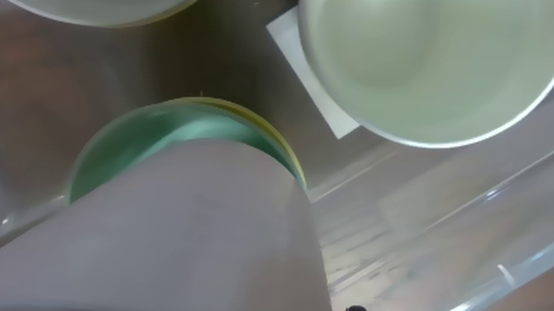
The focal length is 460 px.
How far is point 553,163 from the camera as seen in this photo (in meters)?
0.253

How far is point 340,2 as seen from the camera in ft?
0.783

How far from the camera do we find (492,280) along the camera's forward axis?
0.126 m

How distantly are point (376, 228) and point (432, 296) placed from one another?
0.191 ft

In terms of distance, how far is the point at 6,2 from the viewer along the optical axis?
246 mm

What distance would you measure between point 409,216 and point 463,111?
133 mm

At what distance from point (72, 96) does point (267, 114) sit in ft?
0.340

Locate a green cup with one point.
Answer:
[127,147]

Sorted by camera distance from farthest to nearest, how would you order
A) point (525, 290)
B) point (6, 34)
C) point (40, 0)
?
point (525, 290)
point (6, 34)
point (40, 0)

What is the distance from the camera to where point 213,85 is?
0.250 m

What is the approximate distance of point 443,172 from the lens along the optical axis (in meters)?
0.256

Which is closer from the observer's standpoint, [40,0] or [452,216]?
[40,0]

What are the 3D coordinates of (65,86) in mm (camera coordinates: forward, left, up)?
(253, 110, 36)

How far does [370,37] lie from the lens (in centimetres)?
24.1

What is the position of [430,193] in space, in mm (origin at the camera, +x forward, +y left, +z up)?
(259, -90, -22)

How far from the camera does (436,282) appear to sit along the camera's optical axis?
0.883ft

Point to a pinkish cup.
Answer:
[152,294]

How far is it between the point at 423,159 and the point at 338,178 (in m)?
0.050

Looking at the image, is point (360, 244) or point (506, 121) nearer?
point (506, 121)
